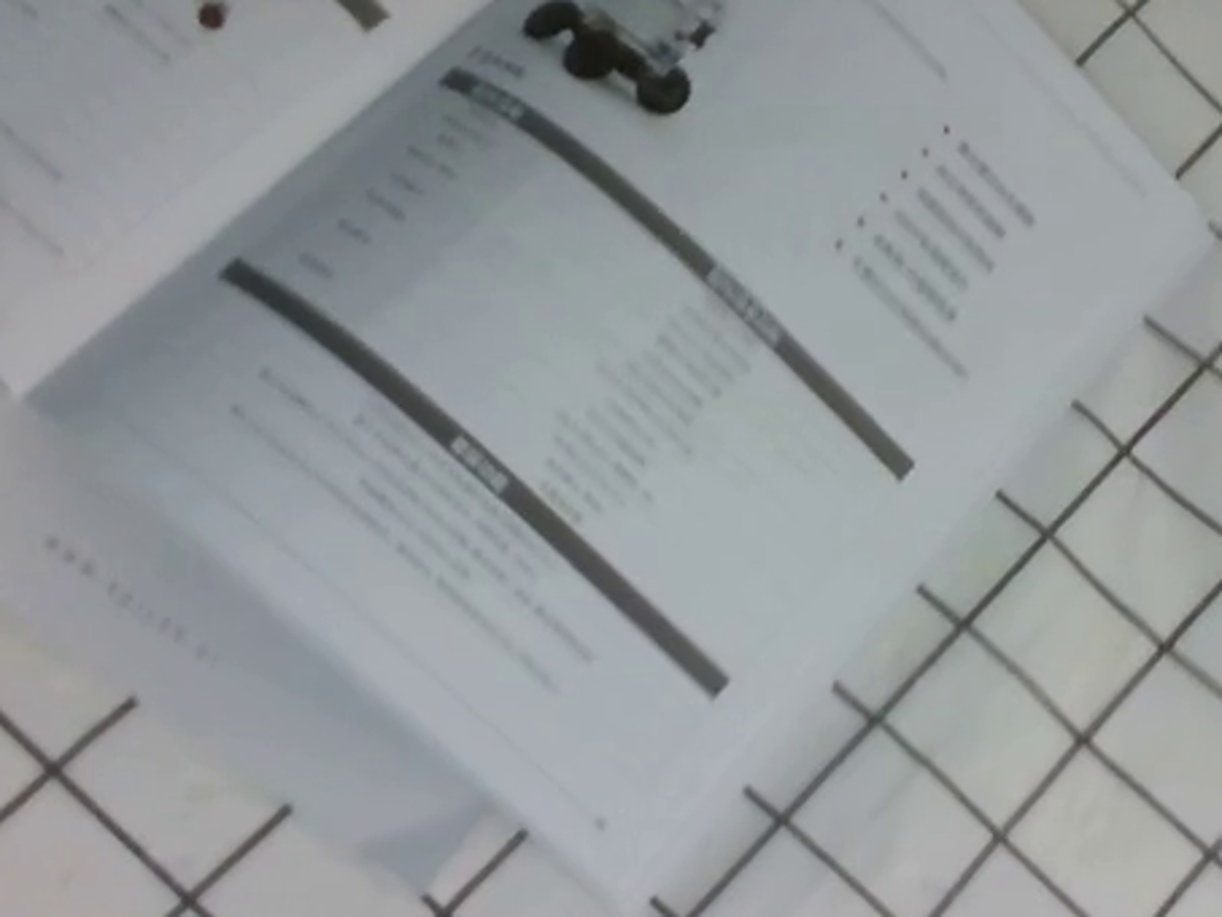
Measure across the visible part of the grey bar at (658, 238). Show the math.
Physical size: about 16.8 cm
Opposite edges: (469, 73), (913, 461)
Size in pixels = sqrt((913 - 469)^2 + (461 - 73)^2) = 590 px
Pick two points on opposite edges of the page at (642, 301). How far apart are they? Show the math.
Physical size: about 20.2 cm
Opposite edges: (398, 91), (933, 553)
Size in pixels = sqrt((933 - 398)^2 + (553 - 91)^2) = 707 px
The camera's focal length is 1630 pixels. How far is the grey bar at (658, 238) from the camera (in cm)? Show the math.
Depth = focal length * physical size / size in pixels = 1630 * 16.8 / 590 = 46.4 cm
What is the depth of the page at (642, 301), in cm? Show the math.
Depth = focal length * physical size / size in pixels = 1630 * 20.2 / 707 = 46.6 cm
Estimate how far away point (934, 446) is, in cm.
47.4
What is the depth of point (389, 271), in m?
0.438
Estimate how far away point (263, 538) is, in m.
0.411
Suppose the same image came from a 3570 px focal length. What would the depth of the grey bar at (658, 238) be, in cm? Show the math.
Depth = focal length * physical size / size in pixels = 3570 * 16.8 / 590 = 101.7 cm
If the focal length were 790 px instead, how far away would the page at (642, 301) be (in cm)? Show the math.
Depth = focal length * physical size / size in pixels = 790 * 20.2 / 707 = 22.6 cm
